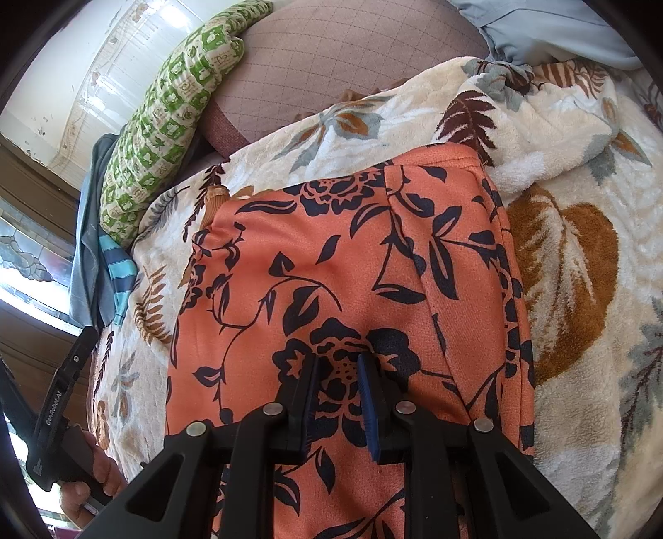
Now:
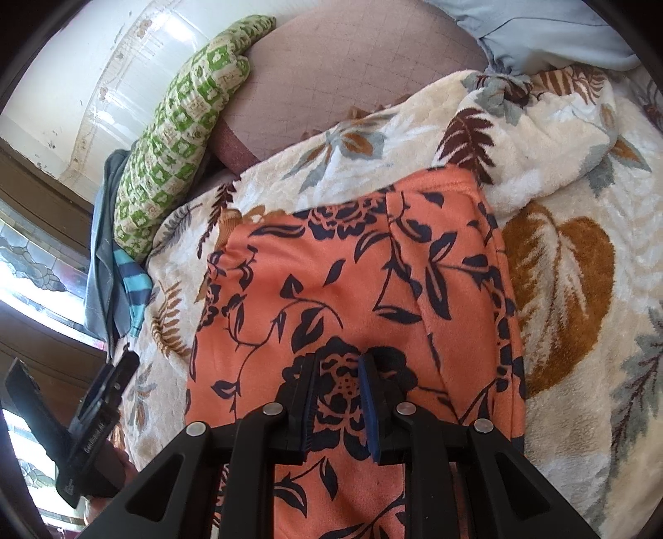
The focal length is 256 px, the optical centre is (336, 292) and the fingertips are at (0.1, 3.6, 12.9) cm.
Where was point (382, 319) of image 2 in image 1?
[383, 298]
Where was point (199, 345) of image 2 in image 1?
[181, 329]
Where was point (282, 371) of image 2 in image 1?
[273, 356]
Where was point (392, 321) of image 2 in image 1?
[393, 301]
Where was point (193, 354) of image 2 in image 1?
[174, 338]
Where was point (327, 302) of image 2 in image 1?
[322, 281]
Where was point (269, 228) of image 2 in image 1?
[259, 203]
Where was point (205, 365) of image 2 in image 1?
[187, 349]
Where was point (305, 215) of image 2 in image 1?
[297, 190]
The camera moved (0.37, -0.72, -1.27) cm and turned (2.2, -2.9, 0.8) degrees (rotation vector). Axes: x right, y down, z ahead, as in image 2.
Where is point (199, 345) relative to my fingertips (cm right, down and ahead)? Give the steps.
In image 1: (181, 329)
Lens distortion: too large to triangulate
Depth ≈ 18.4 cm
Right of the camera ≈ -11.1 cm
Down from the camera ≈ 4.3 cm
Offset = (right, down, depth) − fingertips = (-11.1, 4.3, 18.4) − (0.1, 3.6, 12.9) = (-11.2, 0.7, 5.5) cm
Between the fingers? no
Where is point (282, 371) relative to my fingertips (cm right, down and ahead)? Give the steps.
In image 1: (273, 356)
Lens distortion: small
Without the rotation = (273, 356) rotated by (-2.2, 2.9, -0.8) degrees = (287, 367)
Disparity in x = 287 − 282 = 5 px, too small to triangulate
Depth ≈ 14.3 cm
Right of the camera ≈ -3.2 cm
Down from the camera ≈ 4.7 cm
Offset = (right, down, depth) − fingertips = (-3.2, 4.7, 14.3) − (0.1, 3.6, 12.9) = (-3.3, 1.1, 1.4) cm
Between the fingers? maybe
